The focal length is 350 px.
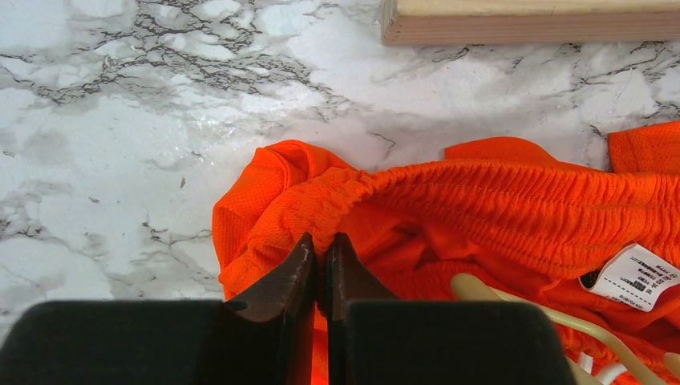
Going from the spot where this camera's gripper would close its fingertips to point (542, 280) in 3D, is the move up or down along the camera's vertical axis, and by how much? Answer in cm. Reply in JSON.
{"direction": "down", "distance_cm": 2.1}

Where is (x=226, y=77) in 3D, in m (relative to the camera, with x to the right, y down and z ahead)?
(-0.066, -0.067, 0.195)

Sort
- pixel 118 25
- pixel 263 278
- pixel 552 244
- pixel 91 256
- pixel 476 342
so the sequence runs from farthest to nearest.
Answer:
pixel 91 256, pixel 118 25, pixel 552 244, pixel 263 278, pixel 476 342

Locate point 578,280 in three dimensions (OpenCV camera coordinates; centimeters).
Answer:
(11.4, 4.1, 16.7)

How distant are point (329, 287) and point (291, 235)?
0.065 metres

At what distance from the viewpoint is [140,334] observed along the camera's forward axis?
0.032 meters

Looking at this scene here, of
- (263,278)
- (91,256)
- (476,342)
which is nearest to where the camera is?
(476,342)

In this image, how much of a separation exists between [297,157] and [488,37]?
116mm

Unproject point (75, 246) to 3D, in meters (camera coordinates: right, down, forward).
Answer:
(-0.165, 0.031, 0.211)

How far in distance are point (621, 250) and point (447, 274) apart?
0.079 metres

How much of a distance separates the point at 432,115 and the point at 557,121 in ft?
0.244

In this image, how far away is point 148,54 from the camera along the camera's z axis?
0.632 ft

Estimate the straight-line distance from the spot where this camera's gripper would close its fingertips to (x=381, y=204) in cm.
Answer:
3.7

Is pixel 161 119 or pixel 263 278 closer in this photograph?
pixel 263 278

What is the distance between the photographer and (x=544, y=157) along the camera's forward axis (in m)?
0.184

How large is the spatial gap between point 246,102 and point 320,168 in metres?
0.066

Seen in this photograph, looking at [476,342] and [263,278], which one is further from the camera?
[263,278]

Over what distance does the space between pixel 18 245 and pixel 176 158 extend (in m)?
0.114

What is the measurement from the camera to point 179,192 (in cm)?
20.6

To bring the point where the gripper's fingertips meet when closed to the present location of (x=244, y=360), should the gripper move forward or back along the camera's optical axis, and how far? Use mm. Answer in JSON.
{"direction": "back", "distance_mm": 110}

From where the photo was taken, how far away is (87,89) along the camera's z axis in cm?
19.5

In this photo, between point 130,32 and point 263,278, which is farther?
point 130,32

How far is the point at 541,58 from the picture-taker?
19.6cm

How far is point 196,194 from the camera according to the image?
0.678 ft

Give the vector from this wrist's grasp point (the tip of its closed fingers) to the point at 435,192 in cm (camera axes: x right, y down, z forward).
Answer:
(5.0, -2.1, 1.1)

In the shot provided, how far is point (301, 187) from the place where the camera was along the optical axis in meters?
0.152

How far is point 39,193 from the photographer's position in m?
0.205
